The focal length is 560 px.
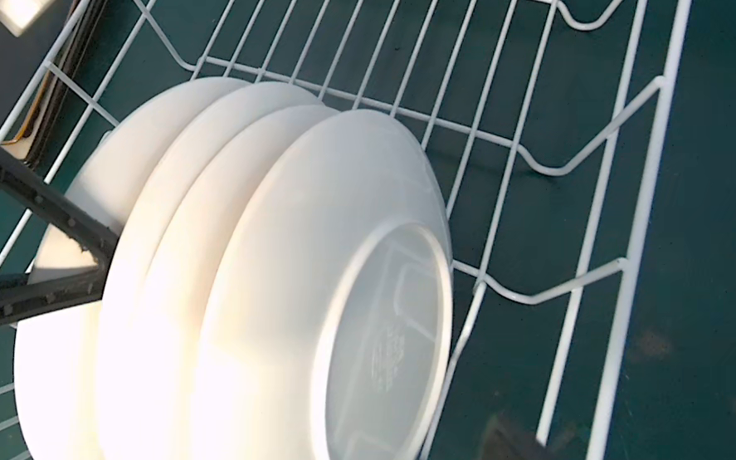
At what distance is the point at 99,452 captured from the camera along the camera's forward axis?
0.211 m

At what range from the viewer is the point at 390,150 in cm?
26.4

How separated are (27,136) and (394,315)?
31.2 cm

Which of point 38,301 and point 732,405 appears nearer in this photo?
point 38,301

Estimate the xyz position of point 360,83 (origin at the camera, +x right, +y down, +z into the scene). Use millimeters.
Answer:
(-7, -102, 415)

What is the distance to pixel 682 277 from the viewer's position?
0.380m

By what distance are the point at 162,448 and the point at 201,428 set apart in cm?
1.9

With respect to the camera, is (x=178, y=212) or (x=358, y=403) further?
(x=358, y=403)

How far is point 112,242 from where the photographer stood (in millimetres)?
192

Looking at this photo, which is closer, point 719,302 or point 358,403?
point 358,403

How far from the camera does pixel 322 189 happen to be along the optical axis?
0.735 feet

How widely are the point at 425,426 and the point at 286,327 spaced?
120 millimetres

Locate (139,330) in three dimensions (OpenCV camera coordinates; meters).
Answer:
(-0.080, 0.034, 0.192)

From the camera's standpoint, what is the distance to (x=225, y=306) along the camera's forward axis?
195 mm

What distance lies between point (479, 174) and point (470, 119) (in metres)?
0.038

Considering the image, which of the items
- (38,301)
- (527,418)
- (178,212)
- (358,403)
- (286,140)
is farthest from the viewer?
(527,418)

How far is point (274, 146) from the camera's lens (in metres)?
0.219

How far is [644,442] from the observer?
0.357 meters

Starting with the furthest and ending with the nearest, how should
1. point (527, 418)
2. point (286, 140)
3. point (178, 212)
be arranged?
1. point (527, 418)
2. point (286, 140)
3. point (178, 212)

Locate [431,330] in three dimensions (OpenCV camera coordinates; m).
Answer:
(0.026, 0.042, 0.301)

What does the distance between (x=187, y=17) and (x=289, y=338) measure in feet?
1.094

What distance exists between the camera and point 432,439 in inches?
13.84

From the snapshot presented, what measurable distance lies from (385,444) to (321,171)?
11.7cm
